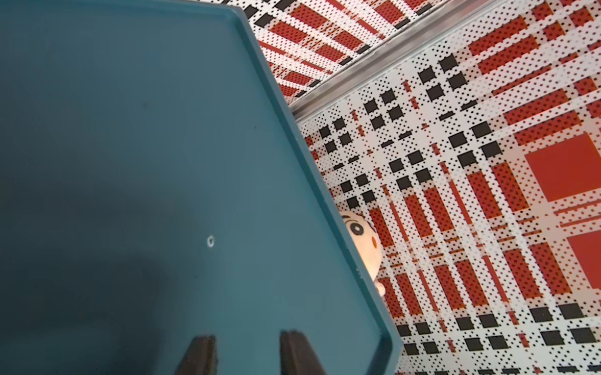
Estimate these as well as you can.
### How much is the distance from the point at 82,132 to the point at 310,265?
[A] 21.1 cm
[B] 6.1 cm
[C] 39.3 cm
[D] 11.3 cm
D

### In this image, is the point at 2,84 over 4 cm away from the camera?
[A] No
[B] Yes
B

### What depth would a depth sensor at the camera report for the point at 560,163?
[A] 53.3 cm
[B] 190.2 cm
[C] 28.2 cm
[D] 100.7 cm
A

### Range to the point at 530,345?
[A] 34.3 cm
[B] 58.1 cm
B

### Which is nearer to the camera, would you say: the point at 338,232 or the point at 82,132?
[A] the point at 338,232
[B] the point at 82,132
B

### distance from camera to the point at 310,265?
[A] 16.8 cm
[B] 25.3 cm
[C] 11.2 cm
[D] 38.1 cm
A

